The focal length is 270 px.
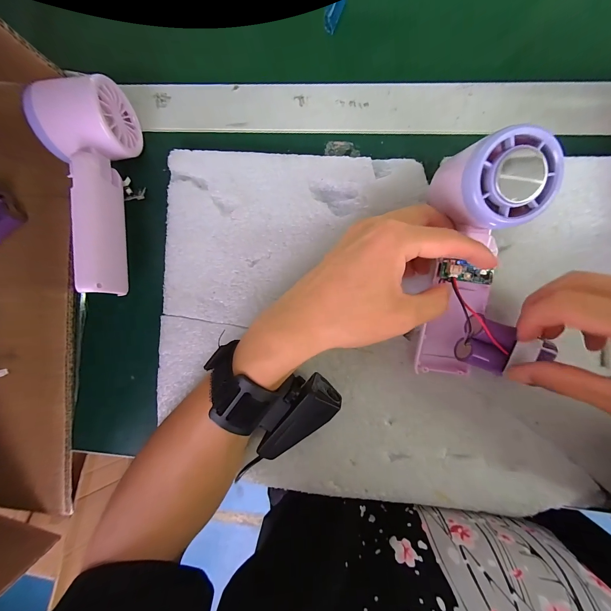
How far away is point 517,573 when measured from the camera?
172mm

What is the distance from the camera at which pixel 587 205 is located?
0.677 feet

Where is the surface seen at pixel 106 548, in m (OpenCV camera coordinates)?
(-0.135, 0.166, 0.184)

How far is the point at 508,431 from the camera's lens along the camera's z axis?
21.6 cm

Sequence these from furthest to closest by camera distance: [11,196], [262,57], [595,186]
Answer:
[262,57], [11,196], [595,186]

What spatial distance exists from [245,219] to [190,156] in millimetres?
70

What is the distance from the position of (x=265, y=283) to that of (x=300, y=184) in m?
0.09

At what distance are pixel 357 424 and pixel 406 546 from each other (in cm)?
8.9

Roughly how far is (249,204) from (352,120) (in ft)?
0.37

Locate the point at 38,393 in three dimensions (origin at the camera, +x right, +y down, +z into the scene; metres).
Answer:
(-0.256, 0.084, 0.259)

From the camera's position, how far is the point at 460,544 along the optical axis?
19.3cm

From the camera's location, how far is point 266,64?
0.51 metres

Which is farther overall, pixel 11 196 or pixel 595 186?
pixel 11 196

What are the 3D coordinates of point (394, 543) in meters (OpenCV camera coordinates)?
(0.067, 0.179, 0.203)

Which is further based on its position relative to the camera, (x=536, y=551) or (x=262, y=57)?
(x=262, y=57)

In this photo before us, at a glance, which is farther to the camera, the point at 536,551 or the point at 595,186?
the point at 595,186

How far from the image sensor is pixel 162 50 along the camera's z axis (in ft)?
1.38

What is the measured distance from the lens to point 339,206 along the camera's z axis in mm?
226

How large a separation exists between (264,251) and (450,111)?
0.624 ft

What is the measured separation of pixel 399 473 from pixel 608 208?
0.26 meters

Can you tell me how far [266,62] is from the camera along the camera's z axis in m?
0.51

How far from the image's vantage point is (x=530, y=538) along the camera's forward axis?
193 millimetres

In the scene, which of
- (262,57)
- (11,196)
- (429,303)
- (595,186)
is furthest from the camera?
(262,57)
